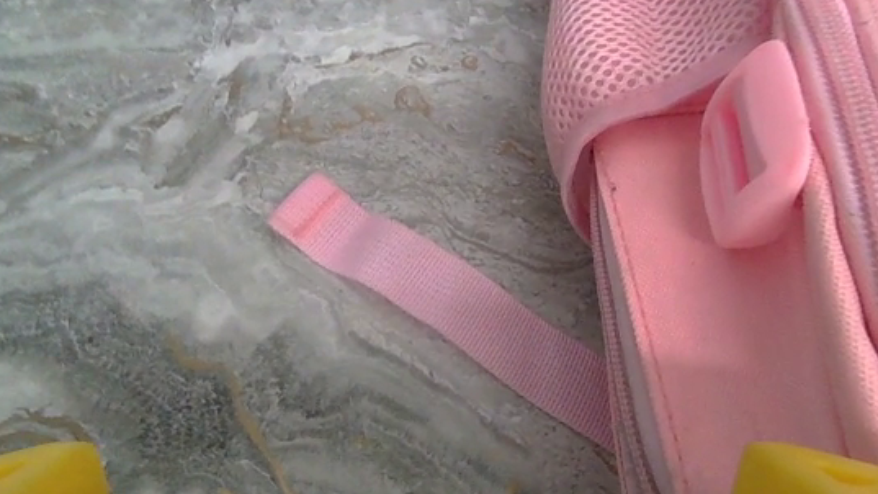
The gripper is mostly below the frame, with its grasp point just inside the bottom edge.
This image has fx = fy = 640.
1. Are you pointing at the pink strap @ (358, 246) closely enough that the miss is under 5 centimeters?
Yep.
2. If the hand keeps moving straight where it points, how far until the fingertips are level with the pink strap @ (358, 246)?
11.3 centimeters.
